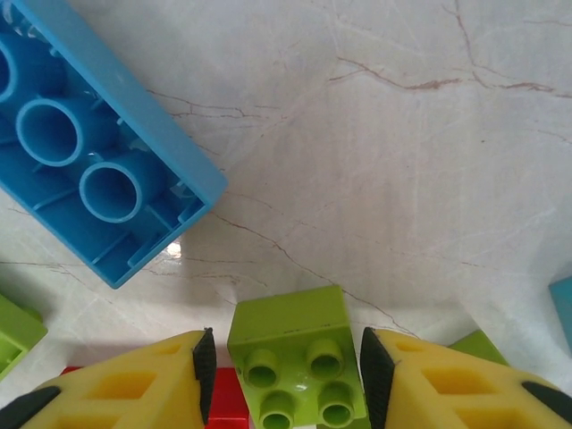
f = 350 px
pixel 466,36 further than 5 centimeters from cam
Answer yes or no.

yes

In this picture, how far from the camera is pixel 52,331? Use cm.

approximately 11.2 centimeters

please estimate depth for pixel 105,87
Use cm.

approximately 6.4 centimeters

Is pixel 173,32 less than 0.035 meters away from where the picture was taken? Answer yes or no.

no

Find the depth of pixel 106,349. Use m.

approximately 0.114 meters

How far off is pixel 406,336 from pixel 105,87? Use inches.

approximately 3.3 inches

